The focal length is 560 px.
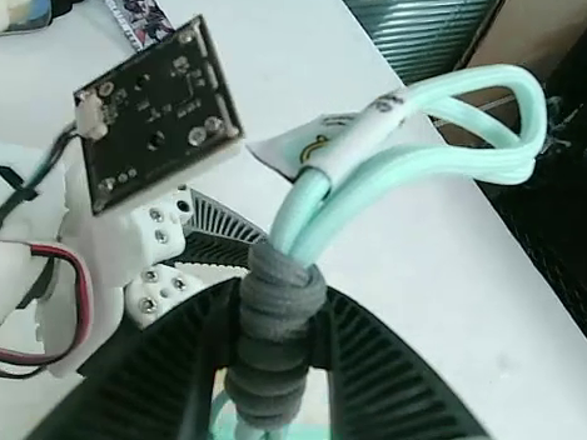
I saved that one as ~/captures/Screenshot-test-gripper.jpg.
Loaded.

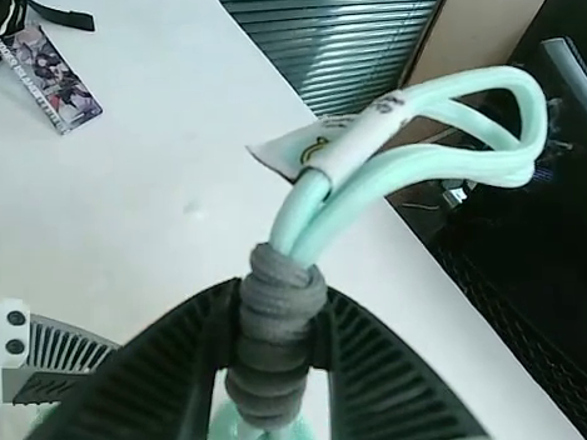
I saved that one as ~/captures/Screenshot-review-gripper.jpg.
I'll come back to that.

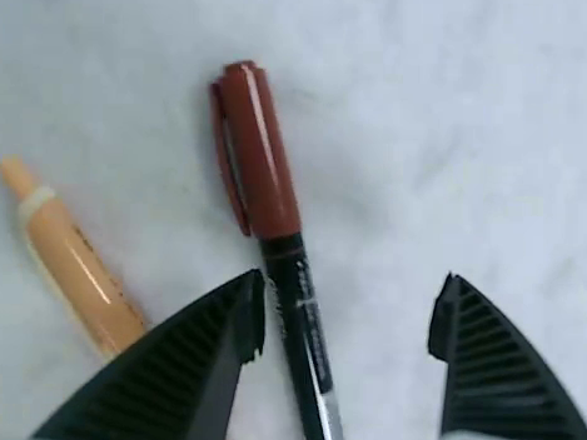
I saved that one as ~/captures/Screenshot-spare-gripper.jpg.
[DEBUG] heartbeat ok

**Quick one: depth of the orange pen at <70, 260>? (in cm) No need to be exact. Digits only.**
14

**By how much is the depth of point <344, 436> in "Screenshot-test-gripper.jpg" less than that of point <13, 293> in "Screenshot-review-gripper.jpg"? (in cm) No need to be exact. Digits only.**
31

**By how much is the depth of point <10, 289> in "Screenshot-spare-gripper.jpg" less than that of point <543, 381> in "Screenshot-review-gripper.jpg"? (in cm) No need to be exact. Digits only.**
54

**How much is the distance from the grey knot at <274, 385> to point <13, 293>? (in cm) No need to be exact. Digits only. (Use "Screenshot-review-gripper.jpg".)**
33

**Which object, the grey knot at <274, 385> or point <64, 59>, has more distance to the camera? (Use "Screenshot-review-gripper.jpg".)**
point <64, 59>

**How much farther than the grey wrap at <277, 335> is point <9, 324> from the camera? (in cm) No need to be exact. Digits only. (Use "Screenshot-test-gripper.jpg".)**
24

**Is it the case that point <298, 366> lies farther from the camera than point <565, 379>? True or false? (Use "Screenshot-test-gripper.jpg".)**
False.

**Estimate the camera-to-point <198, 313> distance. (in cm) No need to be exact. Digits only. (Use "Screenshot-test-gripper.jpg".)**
12

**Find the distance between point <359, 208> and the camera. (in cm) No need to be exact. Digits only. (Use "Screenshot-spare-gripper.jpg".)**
15

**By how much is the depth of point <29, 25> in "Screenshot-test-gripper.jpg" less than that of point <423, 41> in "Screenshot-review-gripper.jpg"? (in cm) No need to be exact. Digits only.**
60

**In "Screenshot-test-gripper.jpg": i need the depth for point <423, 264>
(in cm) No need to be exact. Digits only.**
50

